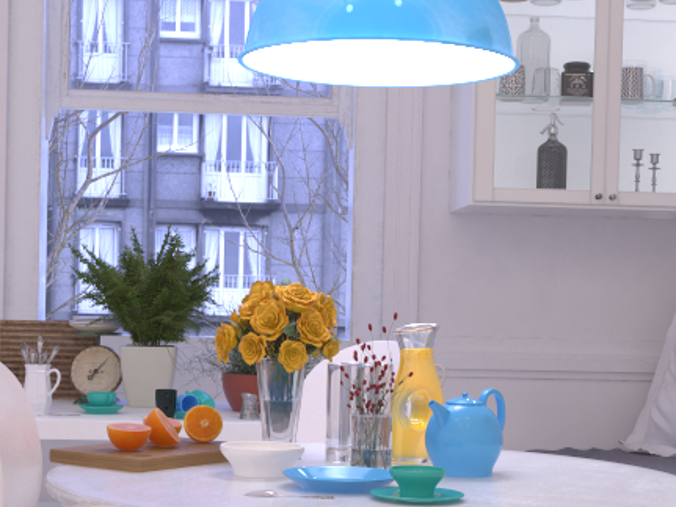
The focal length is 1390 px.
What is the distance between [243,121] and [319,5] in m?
5.33

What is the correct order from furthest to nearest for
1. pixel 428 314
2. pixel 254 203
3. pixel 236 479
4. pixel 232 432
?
pixel 254 203 → pixel 428 314 → pixel 232 432 → pixel 236 479

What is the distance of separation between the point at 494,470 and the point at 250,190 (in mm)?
5457

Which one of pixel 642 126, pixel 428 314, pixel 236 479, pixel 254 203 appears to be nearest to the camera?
pixel 236 479

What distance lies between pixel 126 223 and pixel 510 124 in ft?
13.1

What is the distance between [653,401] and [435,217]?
929 millimetres

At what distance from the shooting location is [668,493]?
2.28m

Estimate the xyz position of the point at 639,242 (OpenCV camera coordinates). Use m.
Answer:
(1.00, -0.04, 4.65)

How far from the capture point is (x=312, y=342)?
2.59 meters

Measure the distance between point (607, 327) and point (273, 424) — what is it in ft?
7.38

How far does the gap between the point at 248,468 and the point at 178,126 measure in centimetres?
568

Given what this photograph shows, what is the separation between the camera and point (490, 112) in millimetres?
4224

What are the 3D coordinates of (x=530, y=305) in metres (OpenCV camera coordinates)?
(0.64, 0.17, 4.62)

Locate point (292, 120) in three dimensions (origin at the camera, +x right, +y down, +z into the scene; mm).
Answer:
(-258, -751, 7929)

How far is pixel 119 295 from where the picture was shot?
3.89m

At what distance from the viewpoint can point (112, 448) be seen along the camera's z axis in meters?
2.55

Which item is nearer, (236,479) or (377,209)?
(236,479)

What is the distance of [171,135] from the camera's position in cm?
787

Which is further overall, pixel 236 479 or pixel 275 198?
pixel 275 198

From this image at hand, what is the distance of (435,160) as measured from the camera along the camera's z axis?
461 centimetres

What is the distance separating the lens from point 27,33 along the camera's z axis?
455cm

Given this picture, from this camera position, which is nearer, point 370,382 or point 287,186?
point 370,382

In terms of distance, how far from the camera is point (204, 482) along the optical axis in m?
2.28
